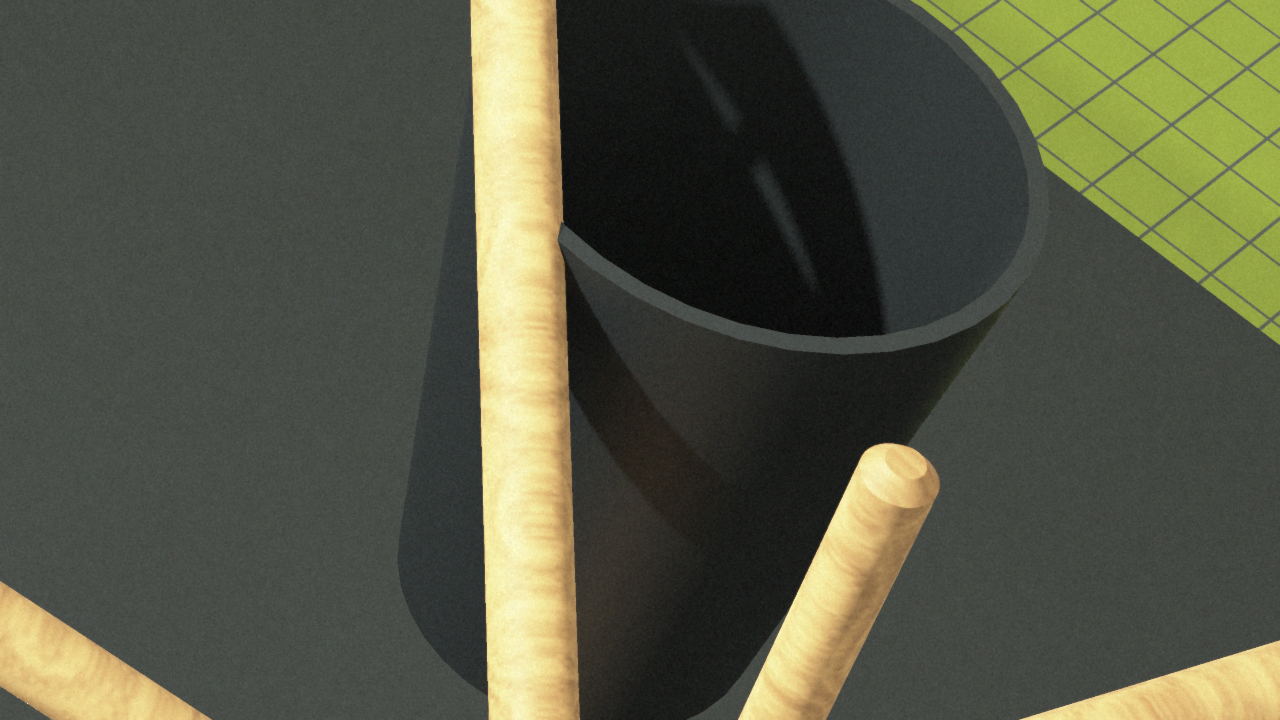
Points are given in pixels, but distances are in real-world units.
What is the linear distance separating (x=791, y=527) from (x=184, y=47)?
1.449 ft

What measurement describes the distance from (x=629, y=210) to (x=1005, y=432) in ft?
1.190

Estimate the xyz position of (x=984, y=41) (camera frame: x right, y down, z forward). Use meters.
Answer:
(0.215, -0.198, 2.359)

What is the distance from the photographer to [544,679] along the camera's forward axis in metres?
0.485

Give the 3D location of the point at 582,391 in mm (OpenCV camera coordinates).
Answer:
(-8, 4, 522)

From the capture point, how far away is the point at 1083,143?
231.7 cm

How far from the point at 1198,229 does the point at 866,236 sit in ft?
5.712

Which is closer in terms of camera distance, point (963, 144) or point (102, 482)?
point (963, 144)

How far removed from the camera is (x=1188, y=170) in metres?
2.326

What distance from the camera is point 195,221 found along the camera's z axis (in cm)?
91.1

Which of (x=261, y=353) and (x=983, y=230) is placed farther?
(x=261, y=353)

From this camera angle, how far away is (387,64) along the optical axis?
96.8 centimetres

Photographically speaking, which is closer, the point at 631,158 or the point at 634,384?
the point at 634,384

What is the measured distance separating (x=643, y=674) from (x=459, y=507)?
0.039 m

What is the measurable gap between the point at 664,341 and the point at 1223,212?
6.028ft

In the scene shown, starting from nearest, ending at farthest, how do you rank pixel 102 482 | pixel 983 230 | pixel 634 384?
1. pixel 634 384
2. pixel 983 230
3. pixel 102 482

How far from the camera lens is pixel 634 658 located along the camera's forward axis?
0.566 meters

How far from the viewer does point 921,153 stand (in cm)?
56.5

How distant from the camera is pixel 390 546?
2.814 feet

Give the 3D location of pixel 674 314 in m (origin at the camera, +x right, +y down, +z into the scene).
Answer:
(0.005, -0.006, 0.502)

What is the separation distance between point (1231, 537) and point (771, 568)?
40.0cm

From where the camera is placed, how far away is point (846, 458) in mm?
532

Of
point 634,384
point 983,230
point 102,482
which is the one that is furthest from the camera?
point 102,482
